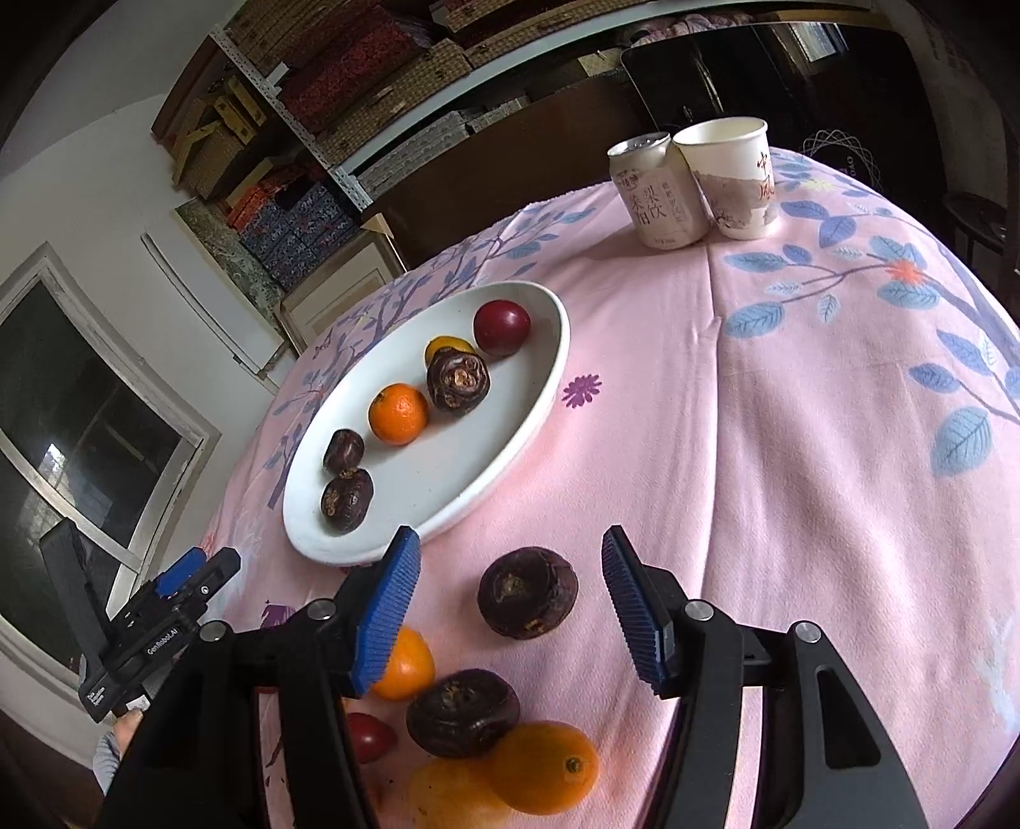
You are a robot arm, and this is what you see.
Moving the paper cup away from the photo's centre by pushing: which side is the pusher on, right or left? left
When the yellow-orange fruit at pixel <440, 344> is pulled away from the paper cup, which side of the yellow-orange fruit at pixel <440, 344> goes first, right or left? left
If the robot collected items in top-down order as shown in the photo, which of the red plum or the paper cup would be collected later? the red plum
